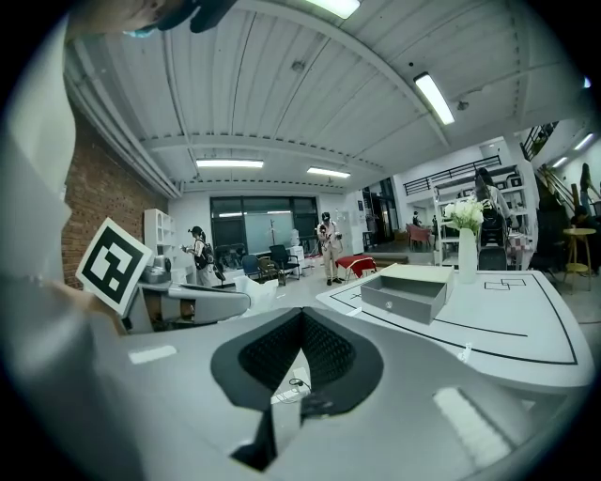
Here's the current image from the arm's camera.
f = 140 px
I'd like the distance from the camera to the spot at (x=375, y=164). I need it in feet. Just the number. 11.1
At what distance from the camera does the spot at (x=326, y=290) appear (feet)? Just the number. 8.3
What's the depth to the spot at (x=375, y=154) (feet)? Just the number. 9.4
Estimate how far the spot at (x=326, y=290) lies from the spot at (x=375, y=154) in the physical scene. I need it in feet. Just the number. 10.6
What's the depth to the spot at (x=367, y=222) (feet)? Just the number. 16.1
